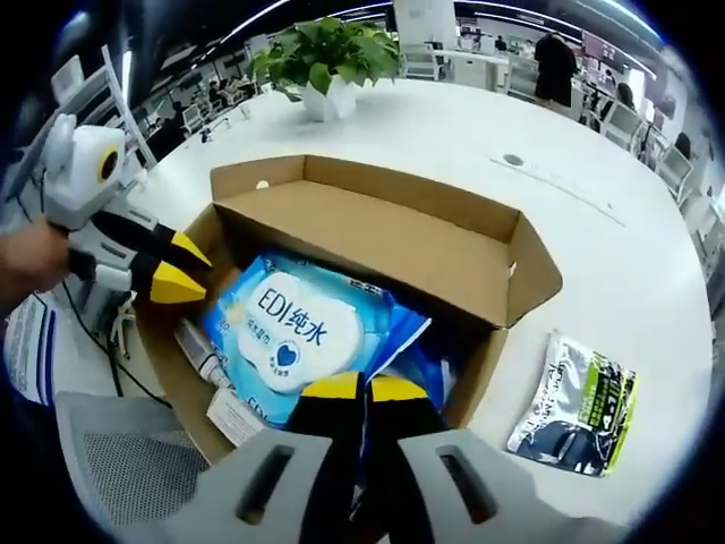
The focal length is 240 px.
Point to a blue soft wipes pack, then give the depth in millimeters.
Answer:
(300, 334), 145 millimeters

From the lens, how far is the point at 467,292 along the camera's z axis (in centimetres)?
12.9

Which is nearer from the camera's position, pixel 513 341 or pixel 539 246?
pixel 539 246

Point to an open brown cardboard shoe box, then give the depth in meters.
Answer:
(397, 238), 0.186 meters

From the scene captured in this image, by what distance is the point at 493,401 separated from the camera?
0.152 m

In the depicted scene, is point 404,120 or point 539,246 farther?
point 404,120

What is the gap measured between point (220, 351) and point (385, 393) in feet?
0.510

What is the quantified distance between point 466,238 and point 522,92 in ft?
9.663

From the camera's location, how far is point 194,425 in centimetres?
9.9

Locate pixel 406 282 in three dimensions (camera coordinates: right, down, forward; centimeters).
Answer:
(2.4, 0.8, 13.1)

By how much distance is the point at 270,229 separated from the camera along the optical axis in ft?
0.598

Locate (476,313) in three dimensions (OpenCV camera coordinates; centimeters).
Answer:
(5.9, 2.4, 11.4)

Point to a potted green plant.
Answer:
[329, 57]

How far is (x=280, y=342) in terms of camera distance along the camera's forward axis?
0.481ft

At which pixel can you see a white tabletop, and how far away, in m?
(454, 129), 0.422 m

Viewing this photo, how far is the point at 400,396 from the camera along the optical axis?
8.2 cm

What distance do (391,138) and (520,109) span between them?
0.519 m

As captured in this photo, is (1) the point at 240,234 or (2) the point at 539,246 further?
(1) the point at 240,234

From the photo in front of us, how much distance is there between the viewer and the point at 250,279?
199 millimetres

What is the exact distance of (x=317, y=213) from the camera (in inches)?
8.34

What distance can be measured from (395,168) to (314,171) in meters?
0.128
